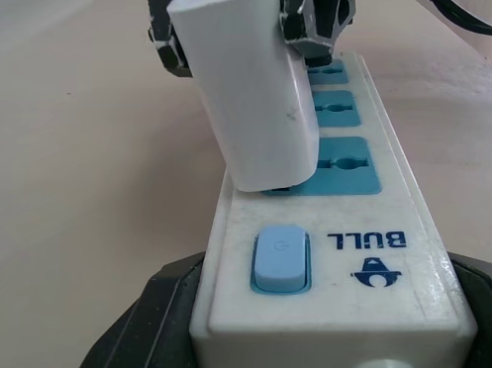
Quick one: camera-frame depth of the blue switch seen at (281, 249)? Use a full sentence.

Along the camera's viewing axis, the blue switch seen at (281, 249) is 87 millimeters out.

